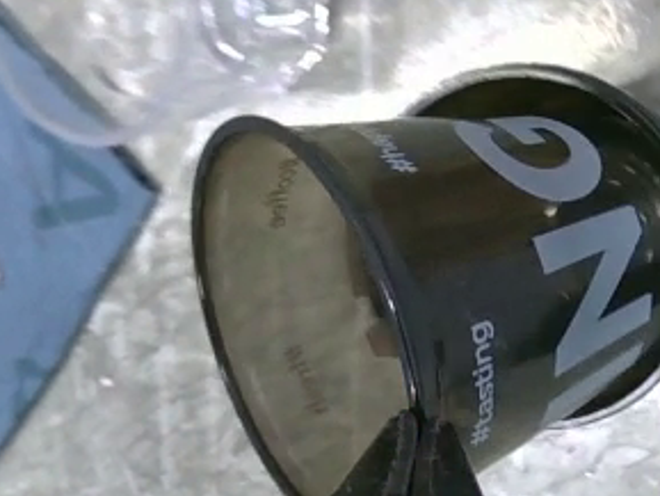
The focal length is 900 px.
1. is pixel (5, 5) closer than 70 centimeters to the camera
yes
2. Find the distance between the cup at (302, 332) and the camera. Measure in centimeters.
Depth: 21.2 centimeters.
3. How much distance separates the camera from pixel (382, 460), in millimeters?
119 millimeters from the camera.
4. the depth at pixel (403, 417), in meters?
Its depth is about 0.140 meters.
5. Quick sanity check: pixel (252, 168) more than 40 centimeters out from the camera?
no
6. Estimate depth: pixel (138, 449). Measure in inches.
Somewhere near 17.7 inches.
